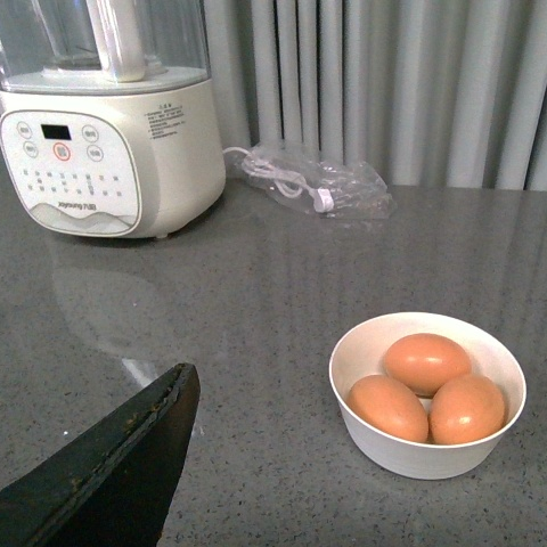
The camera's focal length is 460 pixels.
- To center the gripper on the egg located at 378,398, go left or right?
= right
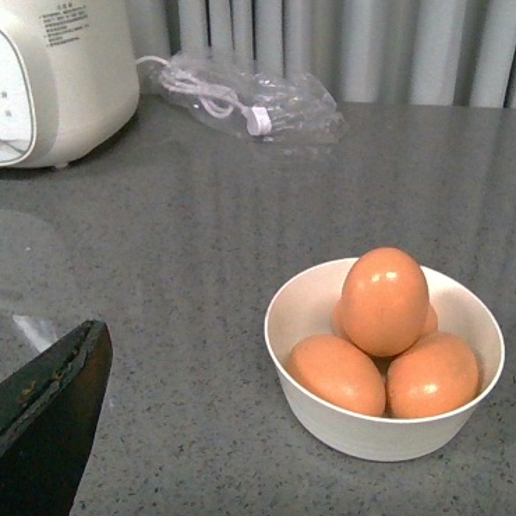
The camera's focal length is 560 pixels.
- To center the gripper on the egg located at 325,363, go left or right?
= right
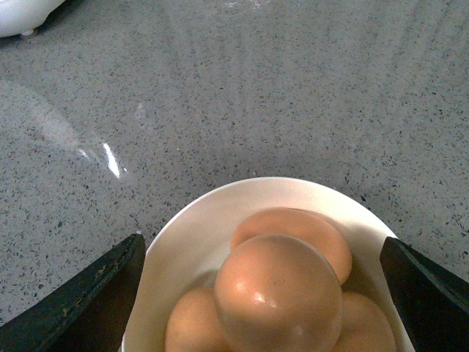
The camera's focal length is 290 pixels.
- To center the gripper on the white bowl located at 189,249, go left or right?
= left
